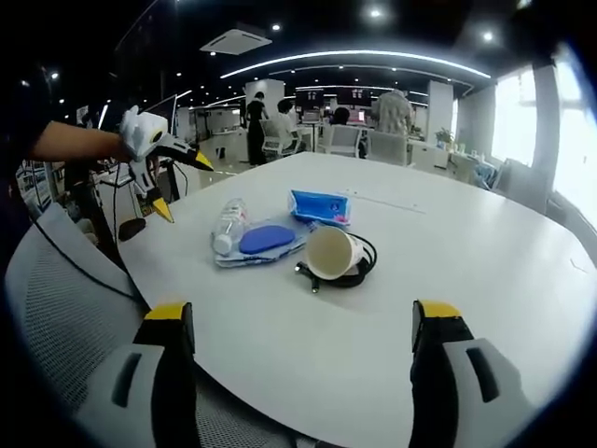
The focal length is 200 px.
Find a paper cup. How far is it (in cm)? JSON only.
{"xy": [332, 251], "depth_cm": 25.9}
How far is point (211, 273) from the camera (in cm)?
30.5
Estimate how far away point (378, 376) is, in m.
0.153
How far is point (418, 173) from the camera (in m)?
0.907
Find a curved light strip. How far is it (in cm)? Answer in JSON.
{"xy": [289, 58], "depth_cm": 342.2}
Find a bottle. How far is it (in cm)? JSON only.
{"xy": [230, 224], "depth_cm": 35.0}
